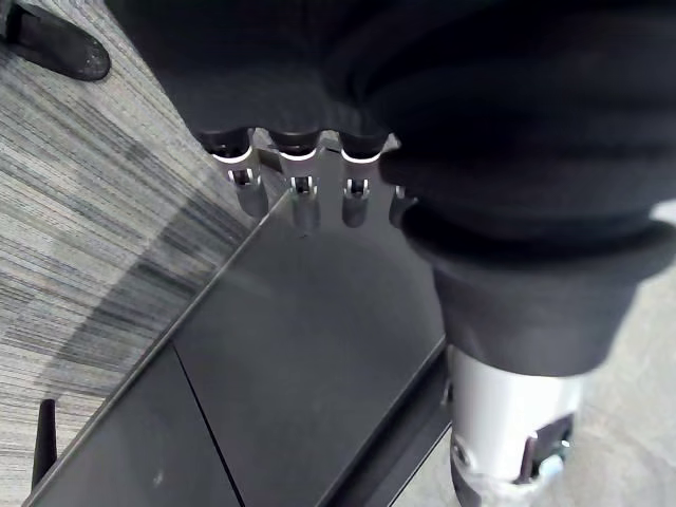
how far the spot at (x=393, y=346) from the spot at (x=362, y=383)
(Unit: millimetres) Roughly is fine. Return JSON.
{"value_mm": 42}
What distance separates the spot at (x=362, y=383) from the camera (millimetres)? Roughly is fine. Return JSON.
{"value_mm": 281}
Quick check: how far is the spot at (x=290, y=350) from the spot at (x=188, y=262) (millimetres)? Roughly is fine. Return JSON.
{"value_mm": 424}
